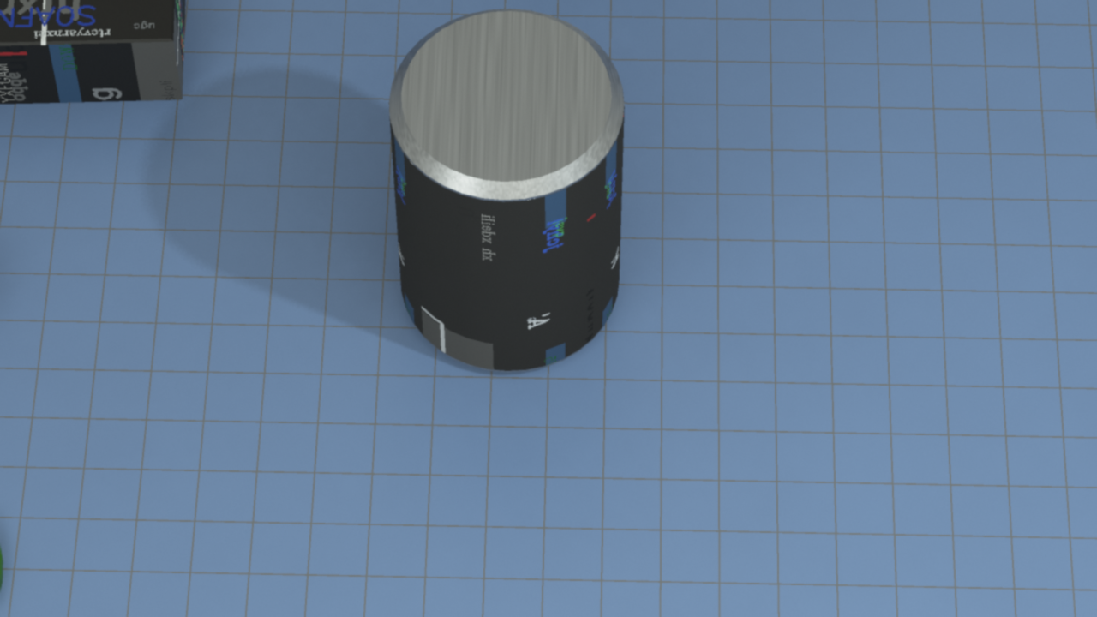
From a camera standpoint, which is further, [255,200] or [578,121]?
[255,200]

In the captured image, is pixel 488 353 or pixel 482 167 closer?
pixel 482 167

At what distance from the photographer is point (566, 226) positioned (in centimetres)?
110.3

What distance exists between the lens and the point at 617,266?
3.823 ft

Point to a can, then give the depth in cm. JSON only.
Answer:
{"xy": [508, 188], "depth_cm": 108.1}

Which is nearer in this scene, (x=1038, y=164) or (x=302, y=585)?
(x=302, y=585)

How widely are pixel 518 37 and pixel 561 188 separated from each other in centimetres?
5.7

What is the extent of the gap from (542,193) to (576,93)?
0.121ft

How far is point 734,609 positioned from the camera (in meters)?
1.12

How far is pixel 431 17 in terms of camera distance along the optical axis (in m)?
1.25

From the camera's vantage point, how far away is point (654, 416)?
3.815 feet

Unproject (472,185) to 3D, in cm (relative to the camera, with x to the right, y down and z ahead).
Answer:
(-2.3, -3.8, 108.2)

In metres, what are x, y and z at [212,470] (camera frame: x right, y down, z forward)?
(-0.111, 0.053, 1.152)

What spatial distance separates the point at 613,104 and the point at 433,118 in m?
0.06

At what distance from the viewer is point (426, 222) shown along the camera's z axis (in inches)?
43.71

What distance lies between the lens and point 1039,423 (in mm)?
1161

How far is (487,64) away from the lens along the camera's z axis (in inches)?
43.47

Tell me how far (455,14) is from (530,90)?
0.527 feet
